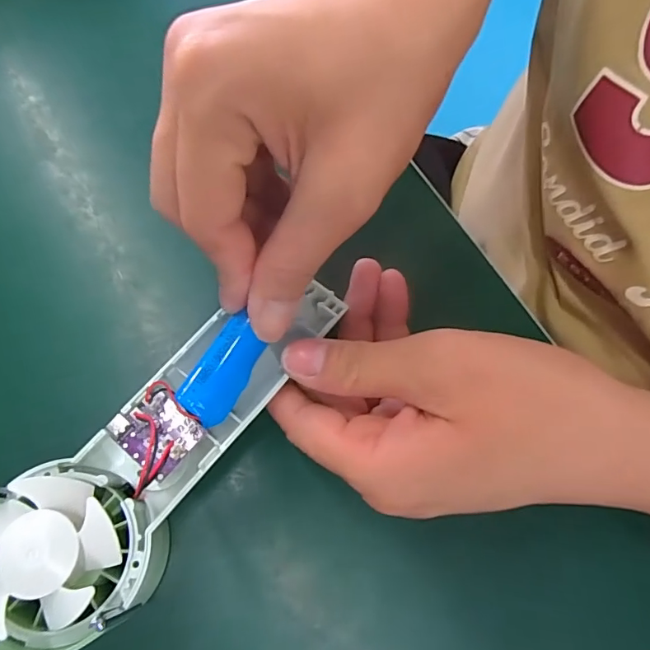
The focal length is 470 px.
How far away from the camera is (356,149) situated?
0.471ft

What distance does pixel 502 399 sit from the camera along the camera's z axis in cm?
14.5

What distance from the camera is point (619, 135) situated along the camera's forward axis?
0.181 meters

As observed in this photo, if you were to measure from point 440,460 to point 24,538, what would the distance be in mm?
134

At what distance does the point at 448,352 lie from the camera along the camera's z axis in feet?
0.510

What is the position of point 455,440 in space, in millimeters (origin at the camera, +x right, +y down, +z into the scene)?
(40, 36, 148)

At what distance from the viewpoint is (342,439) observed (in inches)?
6.53

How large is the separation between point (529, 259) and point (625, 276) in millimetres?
54

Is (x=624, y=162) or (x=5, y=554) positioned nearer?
(x=5, y=554)

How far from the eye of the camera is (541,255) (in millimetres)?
253

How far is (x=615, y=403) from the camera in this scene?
0.492ft

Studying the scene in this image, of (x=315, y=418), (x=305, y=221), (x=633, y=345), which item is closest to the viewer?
(x=305, y=221)

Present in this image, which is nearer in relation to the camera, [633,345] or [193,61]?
[193,61]

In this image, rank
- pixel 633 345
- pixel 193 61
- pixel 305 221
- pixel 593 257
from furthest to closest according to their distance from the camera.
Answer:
pixel 633 345 → pixel 593 257 → pixel 305 221 → pixel 193 61

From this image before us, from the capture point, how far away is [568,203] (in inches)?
8.46

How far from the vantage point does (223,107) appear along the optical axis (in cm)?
12.8

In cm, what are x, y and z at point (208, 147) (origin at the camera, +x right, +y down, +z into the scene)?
(-3.3, -4.9, 13.2)

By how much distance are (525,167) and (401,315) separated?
116mm

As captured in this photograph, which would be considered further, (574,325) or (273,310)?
(574,325)

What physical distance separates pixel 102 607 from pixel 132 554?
0.70 inches

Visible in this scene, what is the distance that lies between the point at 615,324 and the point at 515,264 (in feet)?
0.182

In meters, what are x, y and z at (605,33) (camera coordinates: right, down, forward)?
(0.091, -0.095, 0.167)

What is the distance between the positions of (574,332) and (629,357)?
2.7 centimetres
